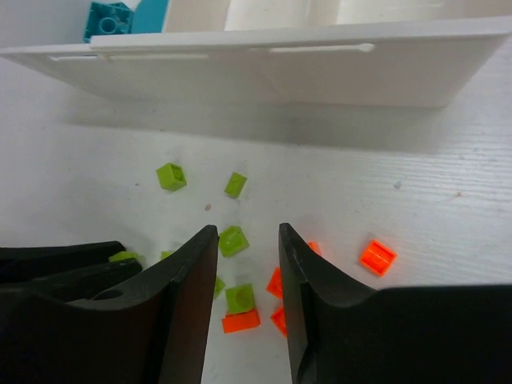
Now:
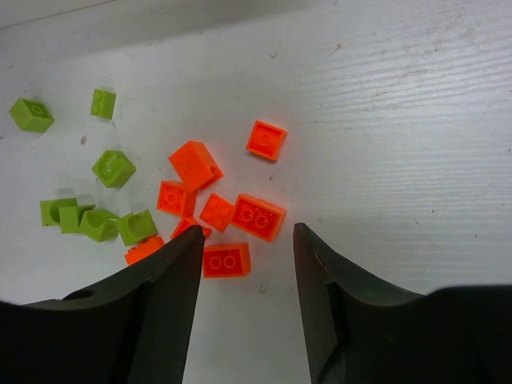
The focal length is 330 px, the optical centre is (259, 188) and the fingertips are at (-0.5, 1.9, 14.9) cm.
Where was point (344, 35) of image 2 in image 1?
[465, 186]
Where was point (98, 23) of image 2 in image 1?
[246, 118]
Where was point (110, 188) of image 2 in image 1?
[224, 257]
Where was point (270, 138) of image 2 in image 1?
[382, 257]
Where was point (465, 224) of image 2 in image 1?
out of view
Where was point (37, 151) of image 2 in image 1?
[164, 204]
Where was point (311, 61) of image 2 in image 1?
[430, 200]
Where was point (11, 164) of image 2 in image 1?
[138, 208]
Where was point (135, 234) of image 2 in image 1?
[239, 305]
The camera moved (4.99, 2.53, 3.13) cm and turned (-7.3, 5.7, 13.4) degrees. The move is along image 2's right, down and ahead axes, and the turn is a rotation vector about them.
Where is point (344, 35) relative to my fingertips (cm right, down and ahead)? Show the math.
Same point in image 1: (465, 186)
Lens distortion: small
Without the rotation = (465, 186) rotated by (7.3, -5.7, -13.4) degrees = (415, 103)
Parallax in x = 415 - 344 = 71 px
Pixels from centre = 415 - 259 = 156 px
Depth = (focal length × move right - pixels from centre × move ahead) / parallax = (330 × 4.99 - 156 × 3.13) / 71 = (1646.7 - 488.28) / 71 = 1158.42 / 71 = 16.3 cm
Right of the camera ≈ 4.3 cm
Down from the camera ≈ -7.7 cm
From the fingertips = (right, down, depth) - fingertips = (4.3, -7.7, 16.3) - (-0.5, 1.9, 14.9) = (4.8, -9.6, 1.4) cm
Would closing now pinch that exact spot? no
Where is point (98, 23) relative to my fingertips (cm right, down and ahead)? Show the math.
Same point in image 1: (246, 118)
Lens distortion: small
Without the rotation = (246, 118) rotated by (7.3, -5.7, -13.4) degrees = (190, 81)
Parallax in x = 190 - 98 = 92 px
Pixels from centre = 190 - 259 = -69 px
Depth = (focal length × move right - pixels from centre × move ahead) / parallax = (330 × 4.99 - (-69) × 3.13) / 92 = (1646.7 - (-215.97)) / 92 = 1862.67 / 92 = 20.2 cm
Right of the camera ≈ -10.0 cm
Down from the camera ≈ -10.2 cm
From the fingertips = (right, down, depth) - fingertips = (-10.0, -10.2, 20.2) - (-0.5, 1.9, 14.9) = (-9.5, -12.1, 5.3) cm
Would closing now pinch that exact spot? no
